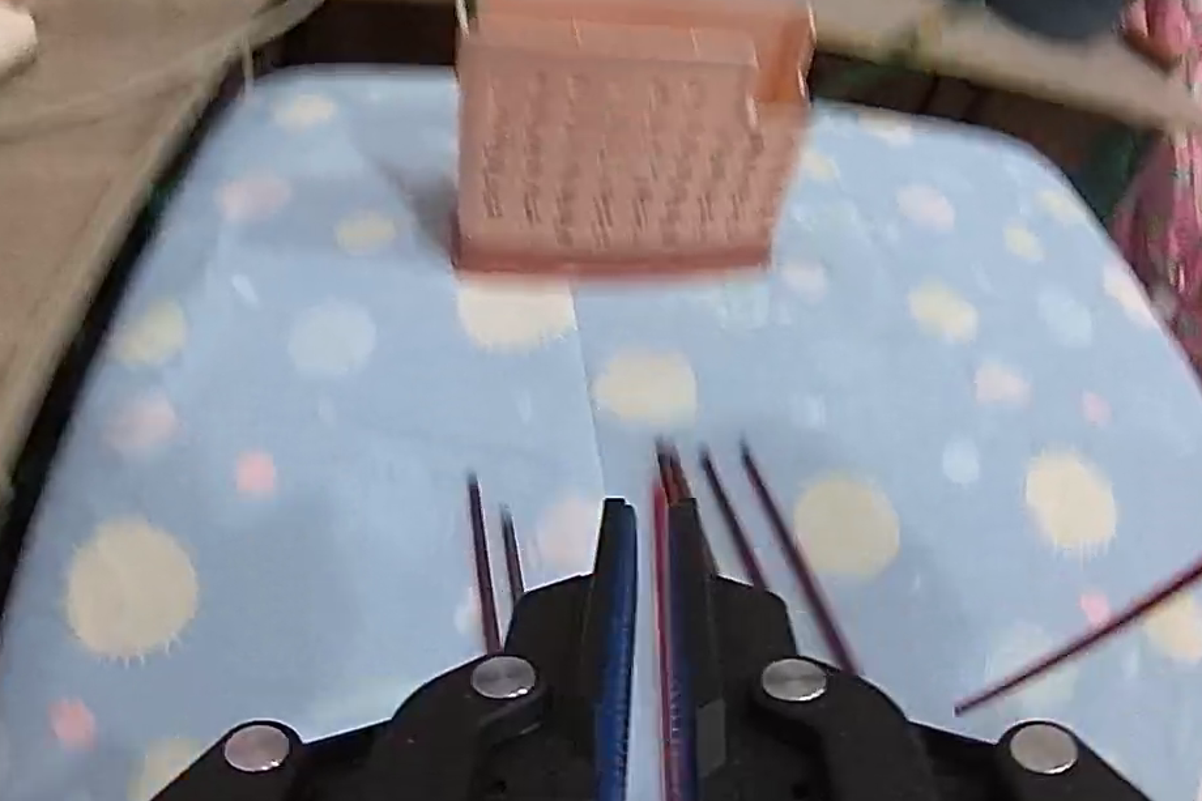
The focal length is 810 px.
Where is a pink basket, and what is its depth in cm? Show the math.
Location: (631, 126)
Endpoints: (460, 125), (803, 134)
Size in the image = √((803 − 460)² + (134 − 125)²) = 343 px
Actual size ≈ 17.8 cm
Depth = focal length × actual size / size in the image = 810 × 17.8 / 343 = 42.0 cm
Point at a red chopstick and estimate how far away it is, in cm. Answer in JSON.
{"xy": [805, 580], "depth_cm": 33.4}
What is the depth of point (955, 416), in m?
0.42
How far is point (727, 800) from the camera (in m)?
0.07
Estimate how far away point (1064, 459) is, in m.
0.41
